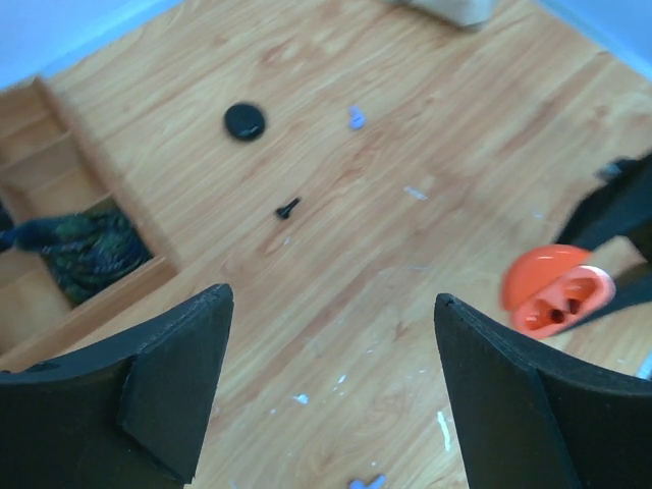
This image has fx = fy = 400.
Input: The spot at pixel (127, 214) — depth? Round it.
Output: 37 cm
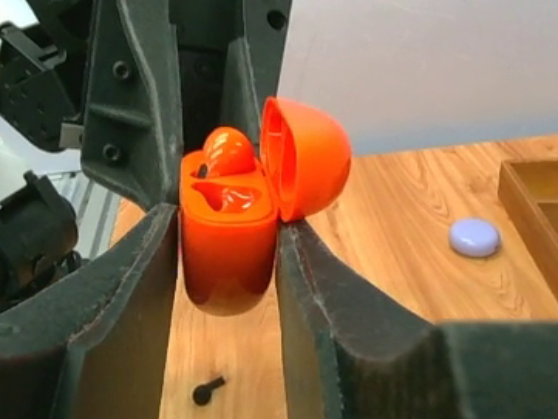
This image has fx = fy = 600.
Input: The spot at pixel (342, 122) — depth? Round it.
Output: 81 cm
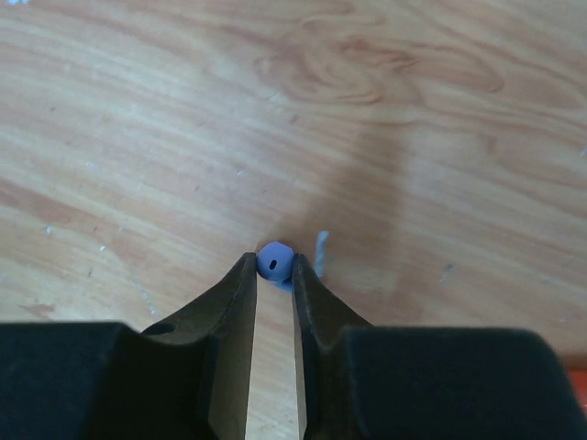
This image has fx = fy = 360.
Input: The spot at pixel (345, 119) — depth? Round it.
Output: 13 cm
